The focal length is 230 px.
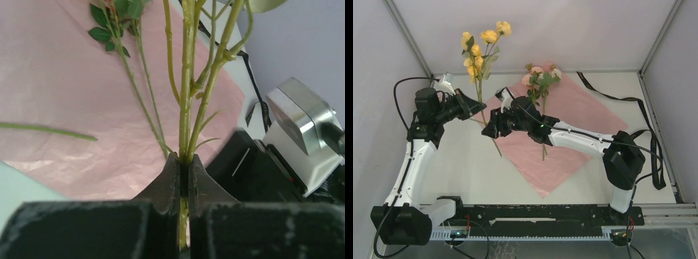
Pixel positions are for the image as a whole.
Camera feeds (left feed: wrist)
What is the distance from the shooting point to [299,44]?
2.482 feet

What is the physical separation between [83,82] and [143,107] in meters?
0.12

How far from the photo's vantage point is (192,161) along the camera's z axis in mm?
126

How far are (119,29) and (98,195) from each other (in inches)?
12.91

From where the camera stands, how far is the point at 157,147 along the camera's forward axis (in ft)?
1.59

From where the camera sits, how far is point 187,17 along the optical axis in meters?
0.11

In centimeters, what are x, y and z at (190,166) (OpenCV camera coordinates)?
(0.9, 1.9, 11.9)

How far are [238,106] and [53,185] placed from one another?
565mm

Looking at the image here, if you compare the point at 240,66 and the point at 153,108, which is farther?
the point at 240,66

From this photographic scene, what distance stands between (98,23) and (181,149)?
421mm

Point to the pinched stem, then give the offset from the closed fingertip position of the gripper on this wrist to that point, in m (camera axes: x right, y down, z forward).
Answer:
(185,161), offset (-0.002, -0.001, -0.023)

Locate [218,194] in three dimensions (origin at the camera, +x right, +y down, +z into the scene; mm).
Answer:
(17, 24, 83)

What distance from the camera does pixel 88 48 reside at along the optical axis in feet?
1.42

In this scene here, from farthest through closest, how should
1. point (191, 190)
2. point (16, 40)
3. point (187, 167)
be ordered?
point (16, 40)
point (187, 167)
point (191, 190)

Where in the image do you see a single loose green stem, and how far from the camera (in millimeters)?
[23,128], 339 millimeters

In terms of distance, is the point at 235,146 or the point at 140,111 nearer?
the point at 235,146

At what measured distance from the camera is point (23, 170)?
329 mm

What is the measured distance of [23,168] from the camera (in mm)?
330

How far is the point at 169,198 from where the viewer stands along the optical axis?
0.259 ft
